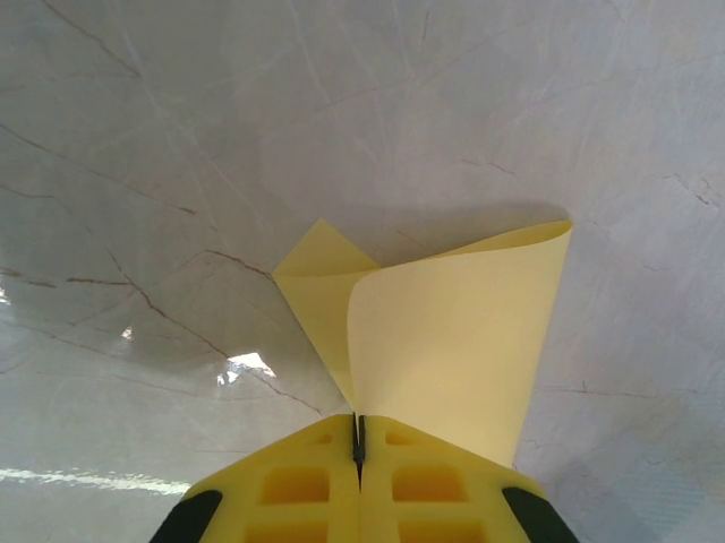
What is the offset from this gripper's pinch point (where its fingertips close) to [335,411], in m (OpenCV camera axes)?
(-0.006, 0.002, 0.027)

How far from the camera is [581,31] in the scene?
0.320ft

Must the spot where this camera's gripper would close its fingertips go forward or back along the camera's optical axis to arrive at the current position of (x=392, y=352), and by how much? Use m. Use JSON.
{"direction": "forward", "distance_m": 0.022}

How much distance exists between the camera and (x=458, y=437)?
143 millimetres

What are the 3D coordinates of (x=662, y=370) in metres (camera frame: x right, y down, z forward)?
(0.136, 0.043, 0.196)

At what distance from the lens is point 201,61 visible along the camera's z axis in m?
0.070

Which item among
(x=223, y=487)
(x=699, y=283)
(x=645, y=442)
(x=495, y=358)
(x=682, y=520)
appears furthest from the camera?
(x=682, y=520)

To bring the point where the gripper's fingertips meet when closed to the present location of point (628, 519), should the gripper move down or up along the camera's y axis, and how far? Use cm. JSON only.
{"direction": "down", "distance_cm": 11.9}

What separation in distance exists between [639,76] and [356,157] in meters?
0.079

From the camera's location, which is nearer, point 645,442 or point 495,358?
point 495,358

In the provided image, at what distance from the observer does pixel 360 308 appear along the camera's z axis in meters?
0.105

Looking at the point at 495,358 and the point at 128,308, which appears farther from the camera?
the point at 495,358

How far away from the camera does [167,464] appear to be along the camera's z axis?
104 millimetres

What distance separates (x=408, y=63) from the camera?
0.278 feet

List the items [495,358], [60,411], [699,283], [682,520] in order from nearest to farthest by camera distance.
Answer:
[60,411], [495,358], [699,283], [682,520]

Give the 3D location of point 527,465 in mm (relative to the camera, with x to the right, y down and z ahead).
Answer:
(71, 80, 183)

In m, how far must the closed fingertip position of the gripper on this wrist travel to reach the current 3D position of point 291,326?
0.029

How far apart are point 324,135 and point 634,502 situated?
0.299m

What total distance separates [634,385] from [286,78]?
193 millimetres

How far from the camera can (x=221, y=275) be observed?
8.8 centimetres

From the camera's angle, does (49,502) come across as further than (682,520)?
No

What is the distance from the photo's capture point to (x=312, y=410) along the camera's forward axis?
11.6 cm

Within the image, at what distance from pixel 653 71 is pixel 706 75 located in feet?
0.073

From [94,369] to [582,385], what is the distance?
16.5 centimetres

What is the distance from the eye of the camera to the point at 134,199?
0.248ft

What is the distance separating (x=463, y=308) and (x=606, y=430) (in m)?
0.134

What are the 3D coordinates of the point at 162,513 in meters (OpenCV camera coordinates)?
(-0.049, 0.060, 0.110)
